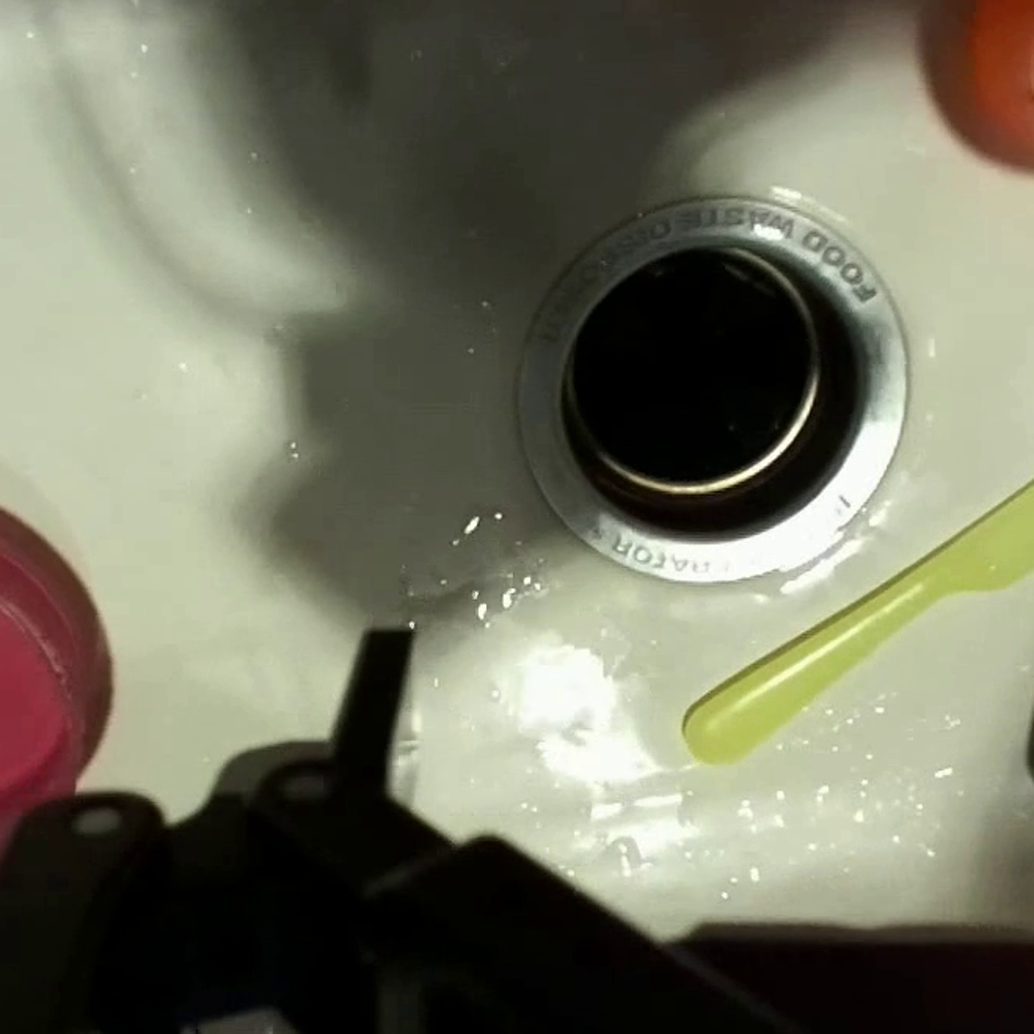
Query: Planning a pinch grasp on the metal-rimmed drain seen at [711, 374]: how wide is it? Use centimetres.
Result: 11.3 cm
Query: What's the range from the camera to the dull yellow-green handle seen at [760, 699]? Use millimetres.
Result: 365 mm
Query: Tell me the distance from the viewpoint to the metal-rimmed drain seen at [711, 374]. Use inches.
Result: 13.4 in
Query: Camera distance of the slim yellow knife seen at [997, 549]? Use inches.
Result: 13.7 in
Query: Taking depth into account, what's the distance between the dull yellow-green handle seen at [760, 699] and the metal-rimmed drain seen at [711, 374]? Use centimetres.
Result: 10.4 cm
